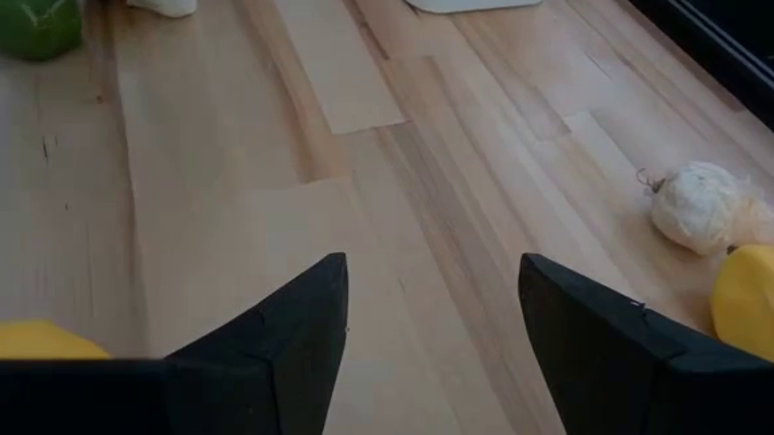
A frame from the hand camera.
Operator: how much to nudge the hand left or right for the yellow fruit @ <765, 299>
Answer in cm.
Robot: right by 13.2 cm
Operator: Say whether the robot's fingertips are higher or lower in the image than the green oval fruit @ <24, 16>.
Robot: lower
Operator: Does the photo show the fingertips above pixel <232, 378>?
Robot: yes
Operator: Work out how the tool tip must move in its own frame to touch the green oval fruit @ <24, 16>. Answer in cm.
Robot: left by 18.0 cm; up by 6.4 cm; forward by 11.5 cm
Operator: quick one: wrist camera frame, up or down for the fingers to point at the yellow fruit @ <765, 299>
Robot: down
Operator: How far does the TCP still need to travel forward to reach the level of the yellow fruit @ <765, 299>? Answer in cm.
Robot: 4.7 cm
